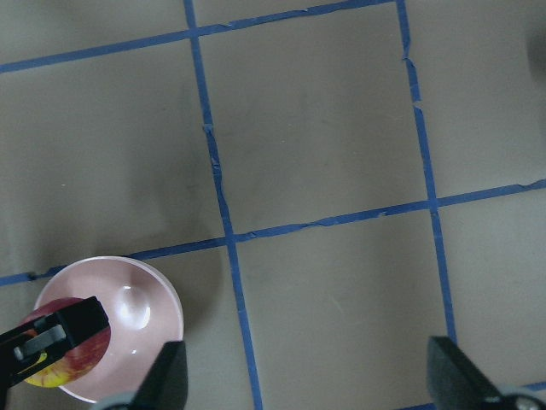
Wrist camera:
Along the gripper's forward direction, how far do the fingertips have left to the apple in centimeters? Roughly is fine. About 15 cm, forward only.
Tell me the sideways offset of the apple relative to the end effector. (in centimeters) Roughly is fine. It's 17 cm left.
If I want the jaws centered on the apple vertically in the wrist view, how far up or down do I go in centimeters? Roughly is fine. It's 8 cm down.
